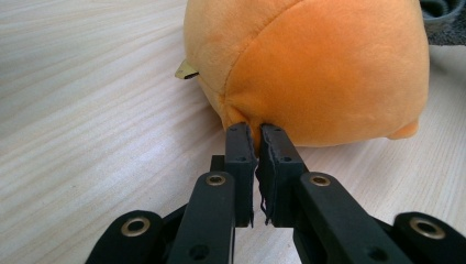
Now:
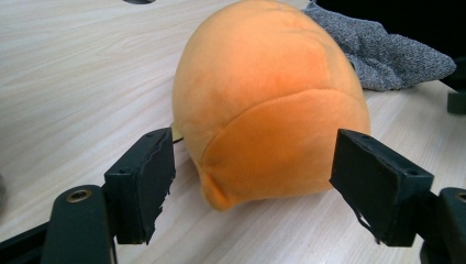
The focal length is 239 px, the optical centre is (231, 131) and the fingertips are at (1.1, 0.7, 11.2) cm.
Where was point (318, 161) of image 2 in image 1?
[373, 85]
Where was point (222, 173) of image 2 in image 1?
[251, 100]
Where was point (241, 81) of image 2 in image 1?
out of view
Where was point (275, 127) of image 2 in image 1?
[324, 30]
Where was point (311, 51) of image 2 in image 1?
out of view
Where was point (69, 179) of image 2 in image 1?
[62, 129]
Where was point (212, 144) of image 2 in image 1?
[239, 62]
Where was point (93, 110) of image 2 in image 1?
[89, 57]
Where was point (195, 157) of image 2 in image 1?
[214, 90]
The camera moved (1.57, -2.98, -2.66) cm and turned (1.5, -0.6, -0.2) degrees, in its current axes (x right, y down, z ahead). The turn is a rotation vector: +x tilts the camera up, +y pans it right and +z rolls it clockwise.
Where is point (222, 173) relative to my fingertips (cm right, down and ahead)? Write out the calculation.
In image 1: (251, 100)
Lens distortion: small
Corrected for the turn = (251, 100) rotated by (-1.5, 0.6, 0.2) degrees = (254, 106)
Shift in y = 106 − 173 = -67 px
Pixels from centre = 106 − 131 = -25 px
Depth = (focal length × move down − pixels from centre × move ahead) / shift = (239 × (-2.98) − (-25) × (-2.66)) / (-67) = (-712.22 − 66.5) / (-67) = -778.72 / (-67) = 11.6 cm
Right of the camera = (x − centre x) × depth / focal length = (222 − 231) × 11.6 / 239 = -0.4 cm
Down from the camera = (y − centre y) × depth / focal length = (173 − 131) × 11.6 / 239 = 2.0 cm
Offset = (right, down, depth) − fingertips = (-0.4, 2.0, 11.6) − (1.1, 0.7, 11.2) = (-1.5, 1.3, 0.4) cm
If I closed now, would that point be between the fingertips? maybe
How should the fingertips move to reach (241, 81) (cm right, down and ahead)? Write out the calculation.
In image 1: out of view, so can't triangulate
Depth ≈ 11.4 cm
Right of the camera = (x − centre x) × depth / focal length = (241 − 231) × 11.4 / 239 = 0.5 cm
Down from the camera = (y − centre y) × depth / focal length = (81 − 131) × 11.4 / 239 = -2.4 cm
Offset = (right, down, depth) − fingertips = (0.5, -2.4, 11.4) − (1.1, 0.7, 11.2) = (-0.6, -3.1, 0.2) cm
If I closed now, would that point be between the fingertips? no
